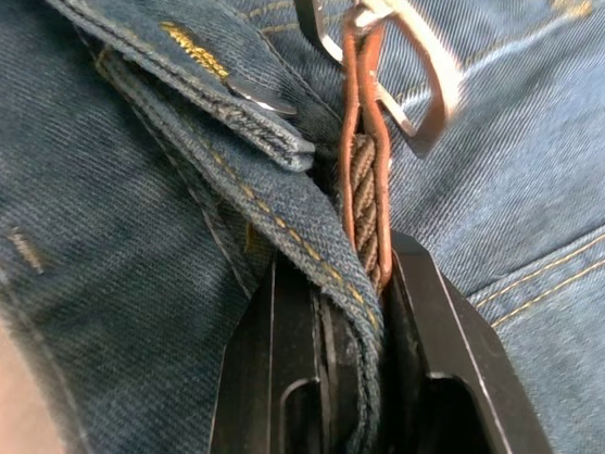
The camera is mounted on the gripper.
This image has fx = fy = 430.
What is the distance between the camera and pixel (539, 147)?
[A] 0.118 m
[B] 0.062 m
A
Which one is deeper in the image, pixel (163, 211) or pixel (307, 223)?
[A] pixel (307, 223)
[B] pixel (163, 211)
B
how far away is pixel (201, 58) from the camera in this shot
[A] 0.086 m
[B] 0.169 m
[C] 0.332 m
A
